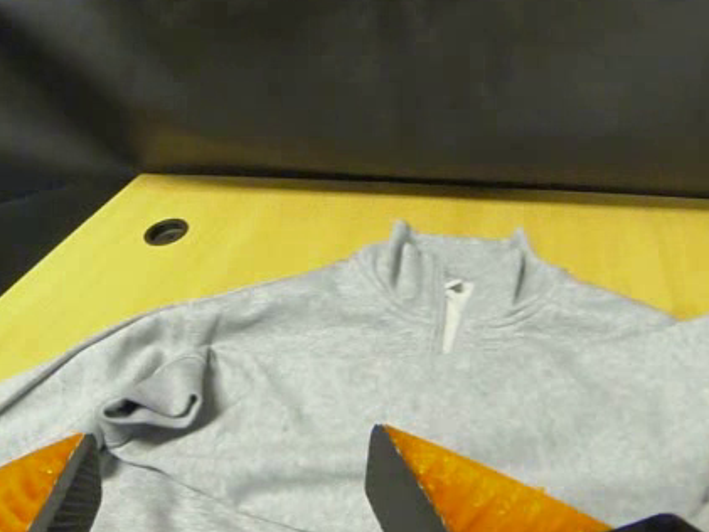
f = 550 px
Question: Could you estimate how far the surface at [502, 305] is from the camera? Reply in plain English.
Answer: The depth at the surface at [502, 305] is 0.431 metres.

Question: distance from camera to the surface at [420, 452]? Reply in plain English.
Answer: Looking through the camera, the surface at [420, 452] is about 0.139 metres away.

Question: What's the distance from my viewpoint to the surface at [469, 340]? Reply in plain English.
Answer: The z-distance from the camera to the surface at [469, 340] is 0.418 metres.

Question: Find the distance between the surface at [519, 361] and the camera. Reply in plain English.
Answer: Seen from the camera, the surface at [519, 361] lies at a depth of 0.378 metres.

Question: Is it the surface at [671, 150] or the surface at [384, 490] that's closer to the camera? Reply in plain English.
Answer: Looking at the surface at [671, 150] and the surface at [384, 490], what sits nearer the lens is the surface at [384, 490].

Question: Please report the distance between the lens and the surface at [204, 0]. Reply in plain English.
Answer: The surface at [204, 0] sits 0.486 metres from the camera.

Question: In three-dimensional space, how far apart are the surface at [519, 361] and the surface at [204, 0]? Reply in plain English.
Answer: distance from the surface at [519, 361] to the surface at [204, 0] is roughly 0.487 metres

